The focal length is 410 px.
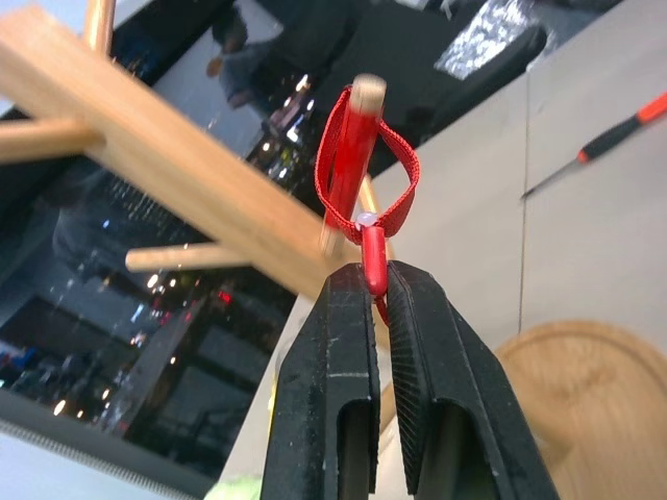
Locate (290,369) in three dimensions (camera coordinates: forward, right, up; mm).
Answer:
(68, -7, -20)

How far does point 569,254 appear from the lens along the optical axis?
0.29 metres

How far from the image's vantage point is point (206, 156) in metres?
0.14

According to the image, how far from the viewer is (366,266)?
0.10 m

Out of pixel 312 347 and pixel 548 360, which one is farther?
pixel 548 360

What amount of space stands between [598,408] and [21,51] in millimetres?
267

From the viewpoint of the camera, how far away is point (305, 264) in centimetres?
15.6

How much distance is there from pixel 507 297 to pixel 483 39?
957mm

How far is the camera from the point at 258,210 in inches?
5.62

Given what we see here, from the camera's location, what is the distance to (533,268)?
0.31m

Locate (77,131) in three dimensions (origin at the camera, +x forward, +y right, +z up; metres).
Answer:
(0.118, -0.074, 0.034)

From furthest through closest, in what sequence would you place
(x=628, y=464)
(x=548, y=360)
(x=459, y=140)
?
(x=459, y=140), (x=548, y=360), (x=628, y=464)

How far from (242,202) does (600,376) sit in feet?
0.64

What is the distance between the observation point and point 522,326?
0.28 meters

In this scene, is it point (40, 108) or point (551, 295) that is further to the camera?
point (551, 295)

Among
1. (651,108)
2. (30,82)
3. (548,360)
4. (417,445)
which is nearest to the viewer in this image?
(417,445)

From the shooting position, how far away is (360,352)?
0.214 feet

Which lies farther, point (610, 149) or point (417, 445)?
point (610, 149)

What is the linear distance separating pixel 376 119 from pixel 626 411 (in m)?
0.18

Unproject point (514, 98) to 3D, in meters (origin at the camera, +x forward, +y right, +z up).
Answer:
(0.497, 0.220, 0.185)

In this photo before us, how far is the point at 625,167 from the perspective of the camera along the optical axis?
29.2 centimetres

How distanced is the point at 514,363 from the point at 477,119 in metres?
0.39

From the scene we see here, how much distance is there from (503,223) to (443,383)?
335 millimetres
